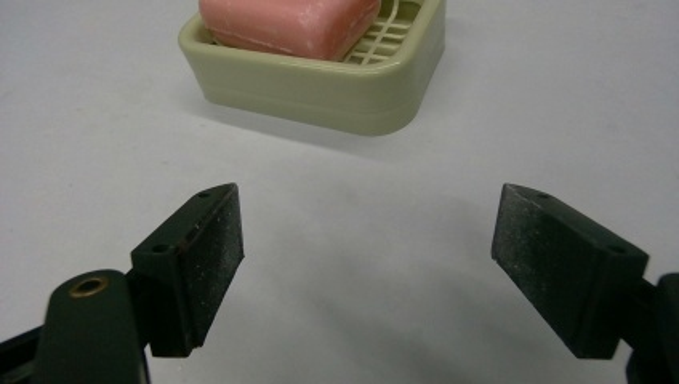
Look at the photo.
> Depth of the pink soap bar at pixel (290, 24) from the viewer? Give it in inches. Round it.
6 in
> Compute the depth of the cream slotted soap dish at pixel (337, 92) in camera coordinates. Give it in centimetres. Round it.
14 cm
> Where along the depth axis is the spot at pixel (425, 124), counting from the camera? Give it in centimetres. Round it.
16 cm
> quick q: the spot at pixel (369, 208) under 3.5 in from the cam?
nope
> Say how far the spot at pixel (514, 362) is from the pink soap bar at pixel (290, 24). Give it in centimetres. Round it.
15 cm
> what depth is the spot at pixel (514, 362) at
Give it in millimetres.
102 mm
